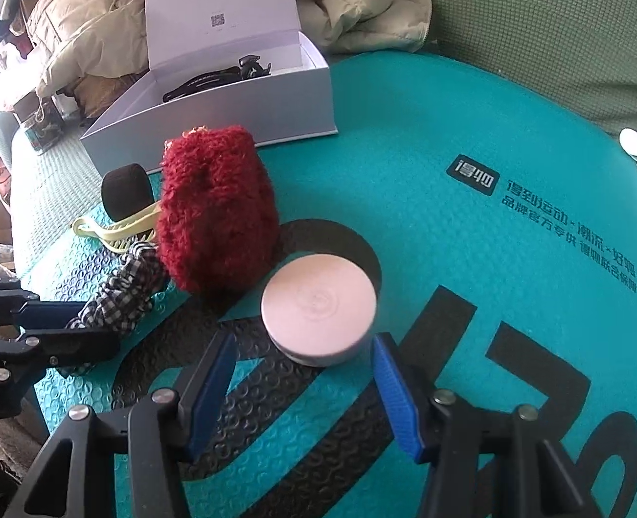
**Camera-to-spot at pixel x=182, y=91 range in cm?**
33.5

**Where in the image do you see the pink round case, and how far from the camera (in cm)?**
x=318, y=305, 12.5 cm

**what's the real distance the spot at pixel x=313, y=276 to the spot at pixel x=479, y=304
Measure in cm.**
9.0

